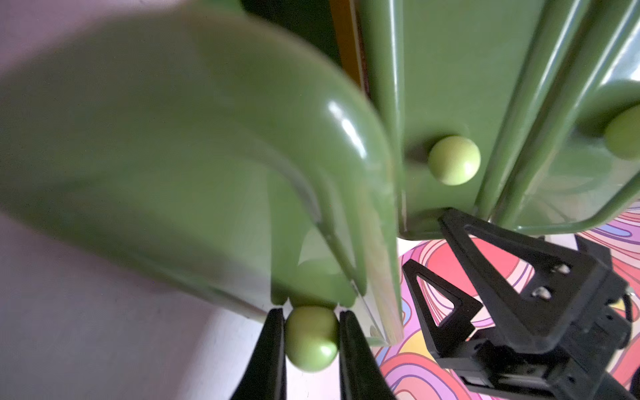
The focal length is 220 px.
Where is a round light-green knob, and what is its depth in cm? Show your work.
Pixel: (454, 154)
Edge pixels: (444, 138), (465, 182)
Apparent span = √((465 - 444)² + (182 - 138)²) = 49 px
True span ≈ 2.3 cm
Depth = focal length × true span / apparent span = 220 × 2.3 / 49 = 10.3 cm
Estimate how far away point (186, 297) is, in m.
0.085
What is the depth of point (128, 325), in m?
0.066
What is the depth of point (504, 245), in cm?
14.5
